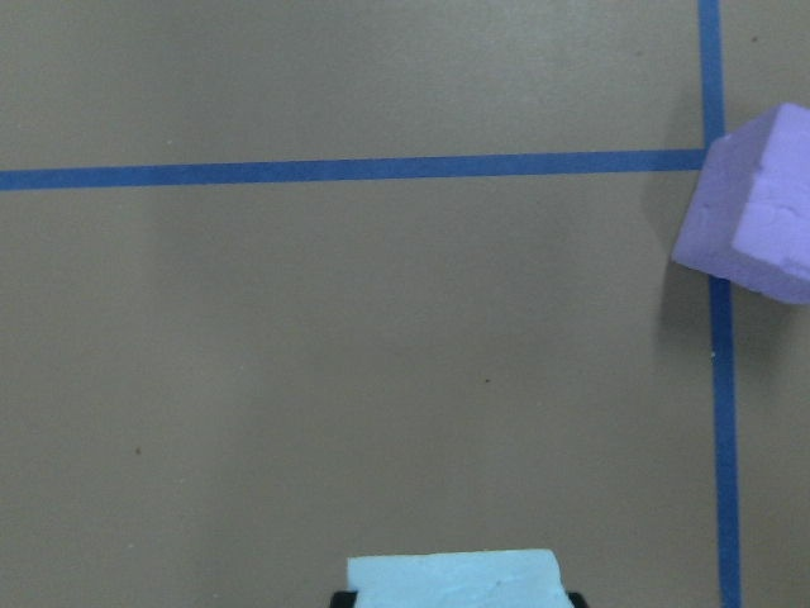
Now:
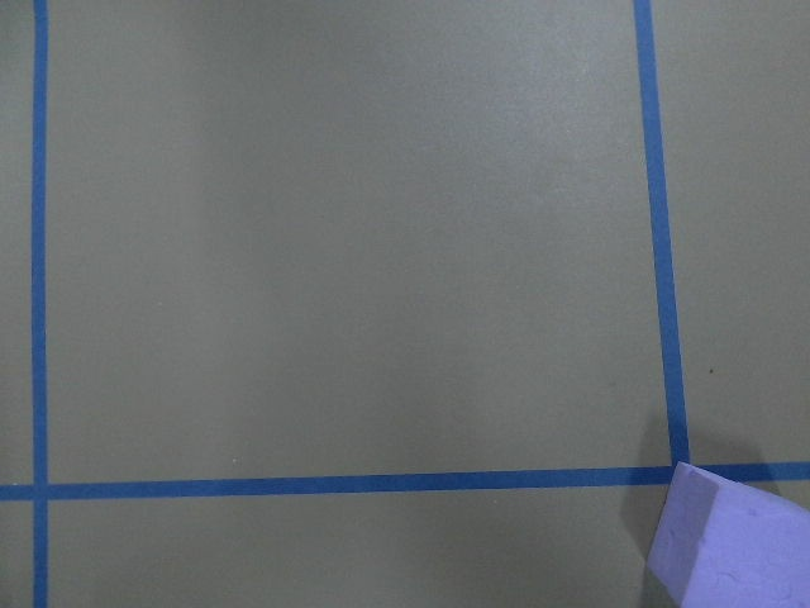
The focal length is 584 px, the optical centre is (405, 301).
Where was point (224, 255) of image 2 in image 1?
out of view
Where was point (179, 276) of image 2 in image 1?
out of view
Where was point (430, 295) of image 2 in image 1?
out of view
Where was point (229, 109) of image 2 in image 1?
out of view
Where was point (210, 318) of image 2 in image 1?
out of view
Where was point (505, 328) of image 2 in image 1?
out of view
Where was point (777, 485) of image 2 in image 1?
out of view
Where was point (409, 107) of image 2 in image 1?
out of view
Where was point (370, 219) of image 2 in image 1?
out of view
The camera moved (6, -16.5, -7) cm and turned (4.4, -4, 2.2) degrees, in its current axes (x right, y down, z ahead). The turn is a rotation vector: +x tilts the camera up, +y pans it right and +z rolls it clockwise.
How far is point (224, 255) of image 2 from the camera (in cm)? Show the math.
Match in image 1: out of view, so can't triangulate
Estimated depth ≈ 37.3 cm
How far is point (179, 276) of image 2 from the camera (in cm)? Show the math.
Match in image 1: out of view, so can't triangulate
Estimated depth ≈ 37.5 cm
